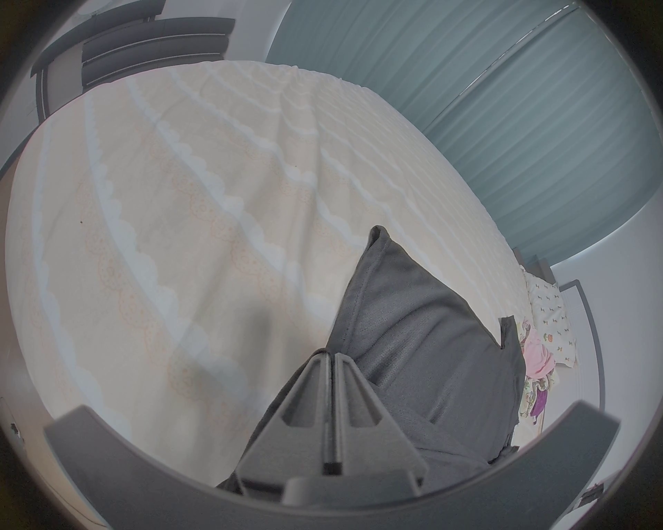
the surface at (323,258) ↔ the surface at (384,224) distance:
106 millimeters
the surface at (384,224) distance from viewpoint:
212 millimeters
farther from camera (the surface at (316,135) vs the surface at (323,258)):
The surface at (316,135)
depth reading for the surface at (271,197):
146 millimeters
